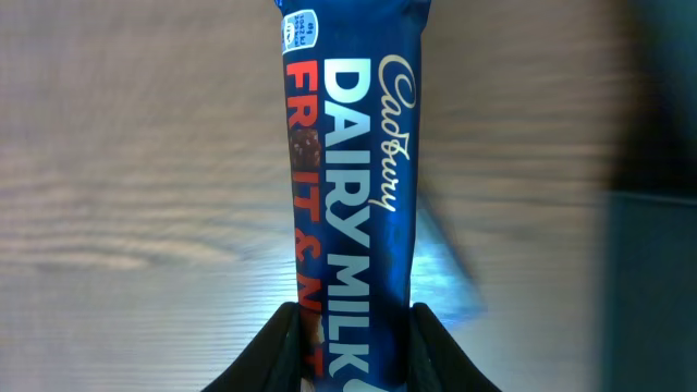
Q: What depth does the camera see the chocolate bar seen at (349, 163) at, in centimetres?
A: Approximately 7.6 cm
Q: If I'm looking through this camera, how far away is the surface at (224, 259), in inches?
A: Approximately 8.6 in
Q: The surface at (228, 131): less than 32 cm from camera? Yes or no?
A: Yes
